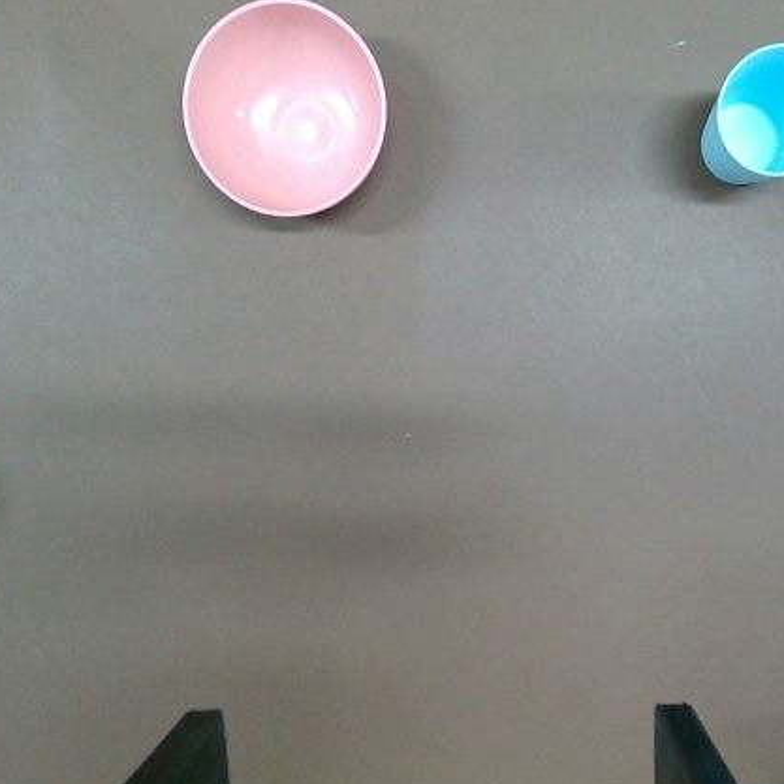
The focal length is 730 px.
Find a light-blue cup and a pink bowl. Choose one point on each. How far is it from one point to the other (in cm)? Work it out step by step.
Light-blue cup: pixel (777, 117), depth ≈ 49.4 cm
Pink bowl: pixel (284, 94), depth ≈ 50.5 cm
Gap across the image ≈ 34.1 cm
Depth gap = 50.5 - 49.4 = 1.1 cm
Distance = √(gap across the image² + depth gap²) = √(34.1² + 1.1²) = 34.1 cm
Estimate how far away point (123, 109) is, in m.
0.519
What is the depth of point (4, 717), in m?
0.605
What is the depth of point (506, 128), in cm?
51.4
